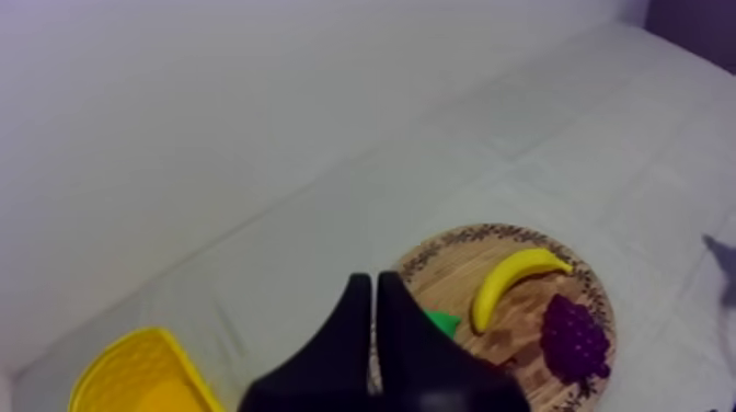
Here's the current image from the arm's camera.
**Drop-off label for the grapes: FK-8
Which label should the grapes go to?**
FK-8

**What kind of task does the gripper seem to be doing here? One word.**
Picking

**Tell me the distance from the viewpoint to the point at <583, 109>. (Unit: m)**
0.773

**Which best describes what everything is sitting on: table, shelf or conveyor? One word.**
Table

**Next, the distance between the spot at pixel <466, 241> and the basket at pixel <131, 378>. (Unit: m)**
0.510

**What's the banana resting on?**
The banana is on a round wooden plate with a patterned rim.

